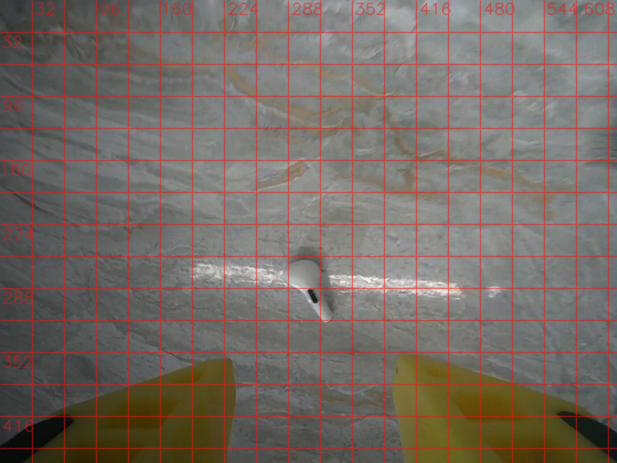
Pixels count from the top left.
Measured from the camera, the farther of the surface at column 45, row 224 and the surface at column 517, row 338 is the surface at column 45, row 224.
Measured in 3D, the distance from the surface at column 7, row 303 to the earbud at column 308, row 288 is 19 cm.
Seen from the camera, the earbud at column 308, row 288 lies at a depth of 17 cm.
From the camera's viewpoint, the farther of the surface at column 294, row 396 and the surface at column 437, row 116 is the surface at column 294, row 396.
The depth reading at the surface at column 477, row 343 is 17 cm.
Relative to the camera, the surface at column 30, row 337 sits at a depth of 23 cm.
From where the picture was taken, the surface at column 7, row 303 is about 22 cm away.
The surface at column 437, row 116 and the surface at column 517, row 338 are 10 cm apart.
